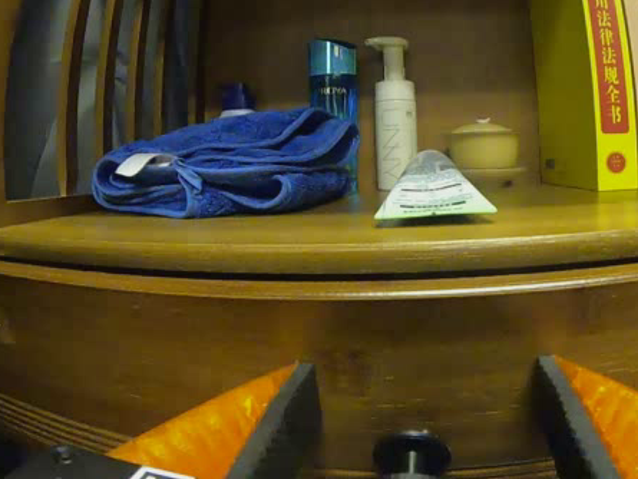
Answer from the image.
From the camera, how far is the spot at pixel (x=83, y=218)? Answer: About 32.4 cm.
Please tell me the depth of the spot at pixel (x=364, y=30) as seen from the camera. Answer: About 51.8 cm.
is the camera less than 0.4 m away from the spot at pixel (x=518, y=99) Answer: No.
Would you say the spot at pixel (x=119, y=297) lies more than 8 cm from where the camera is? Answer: Yes.
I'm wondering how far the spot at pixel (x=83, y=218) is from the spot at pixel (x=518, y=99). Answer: About 47.8 cm.
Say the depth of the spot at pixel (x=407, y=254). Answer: About 17.5 cm.
